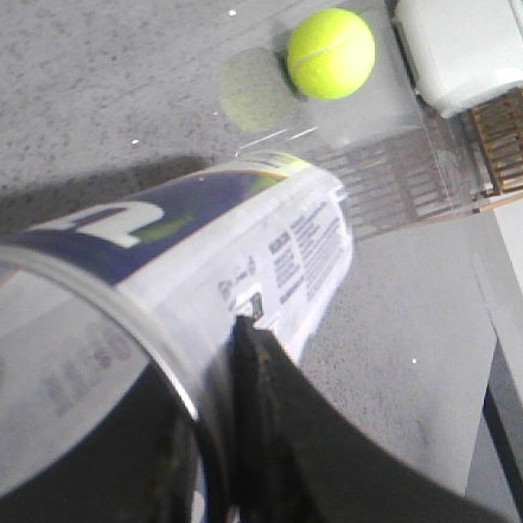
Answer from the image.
- the ball at (x=331, y=48) width: 65 mm.
- lens-to-ball at (x=331, y=48) distance: 421 mm.
